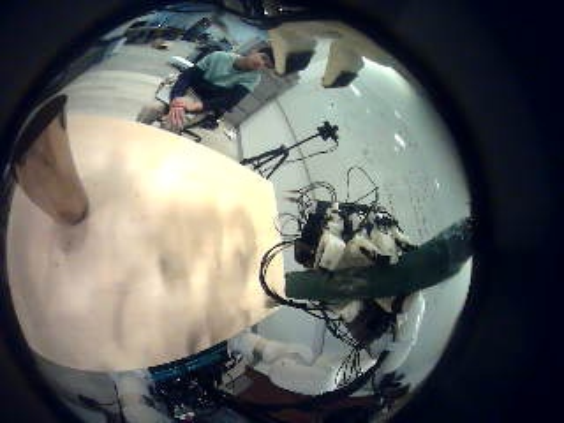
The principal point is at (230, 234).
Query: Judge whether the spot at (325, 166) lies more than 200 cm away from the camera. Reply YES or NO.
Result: NO.
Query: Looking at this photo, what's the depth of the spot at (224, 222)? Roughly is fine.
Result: 50 cm.
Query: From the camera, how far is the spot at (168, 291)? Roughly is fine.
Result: 32 cm.
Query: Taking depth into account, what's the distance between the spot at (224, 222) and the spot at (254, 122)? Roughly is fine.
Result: 199 cm.
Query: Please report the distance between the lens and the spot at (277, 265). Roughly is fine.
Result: 72 cm.
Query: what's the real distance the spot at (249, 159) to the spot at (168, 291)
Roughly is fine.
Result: 97 cm.
